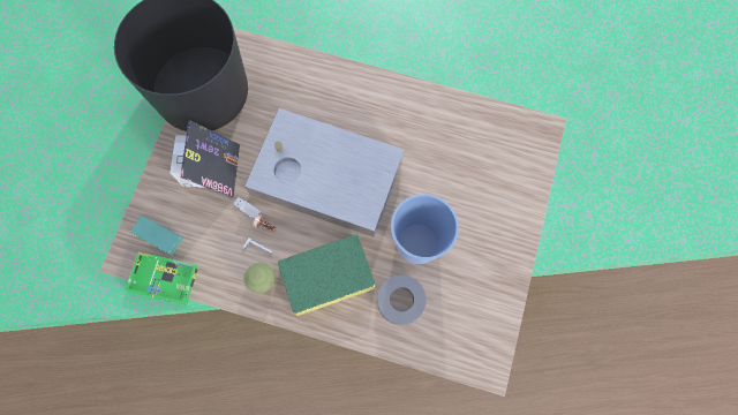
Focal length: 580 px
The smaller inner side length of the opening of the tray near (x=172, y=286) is 1.8 in.
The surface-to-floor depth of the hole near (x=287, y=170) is 0.6 in.
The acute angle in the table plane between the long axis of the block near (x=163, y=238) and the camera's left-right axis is 28°.
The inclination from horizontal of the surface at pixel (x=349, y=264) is 0°.
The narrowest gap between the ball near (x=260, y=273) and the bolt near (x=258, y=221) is 1.8 in.
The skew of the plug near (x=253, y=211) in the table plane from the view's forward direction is 59°.
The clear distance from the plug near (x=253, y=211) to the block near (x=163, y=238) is 3.2 in.
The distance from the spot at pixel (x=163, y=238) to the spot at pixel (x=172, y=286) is 2.6 in.
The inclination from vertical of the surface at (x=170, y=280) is 90°.
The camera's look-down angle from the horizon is 74°.
